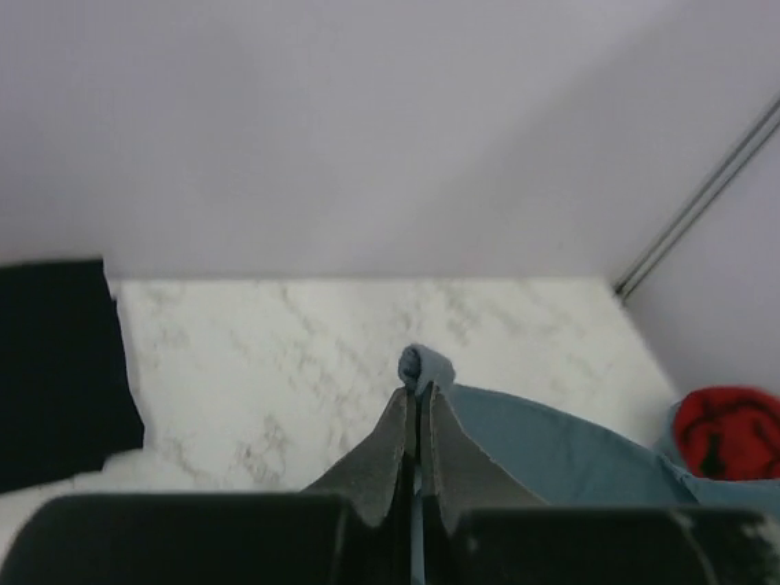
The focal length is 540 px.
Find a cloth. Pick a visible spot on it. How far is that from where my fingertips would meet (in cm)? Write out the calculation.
Where the fingertips would meet: at (419, 398), depth ≈ 14.9 cm
Cloth: at (55, 404), depth ≈ 49.1 cm
Forward = object depth − fingertip depth = 49.1 − 14.9 = 34.2 cm
Right of the fingertips ≈ -34.0 cm
Down from the fingertips ≈ 4.9 cm
Distance = √(forward² + right² + down²) = √(34.2² + (-34.0)² + 4.9²) = 48.5 cm
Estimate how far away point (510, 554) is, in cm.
3.2
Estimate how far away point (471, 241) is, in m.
0.840
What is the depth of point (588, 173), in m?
0.796
